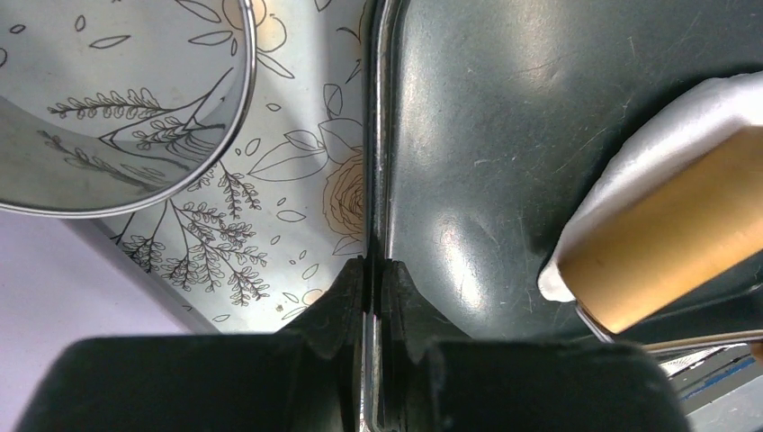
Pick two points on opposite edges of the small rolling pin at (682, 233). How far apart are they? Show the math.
Real size ~ 4.1 cm
Edges: (653, 190), (712, 277)
Apparent size = sqrt((712 - 653)**2 + (277 - 190)**2) = 105 px
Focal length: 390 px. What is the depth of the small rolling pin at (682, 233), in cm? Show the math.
Distance = focal length * real size / apparent size = 390 * 4.1 / 105 = 15.2 cm
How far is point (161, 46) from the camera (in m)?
0.098
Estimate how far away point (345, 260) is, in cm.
15.6
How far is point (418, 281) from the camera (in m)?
0.175
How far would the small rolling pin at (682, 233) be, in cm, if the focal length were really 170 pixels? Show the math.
Distance = focal length * real size / apparent size = 170 * 4.1 / 105 = 6.6 cm
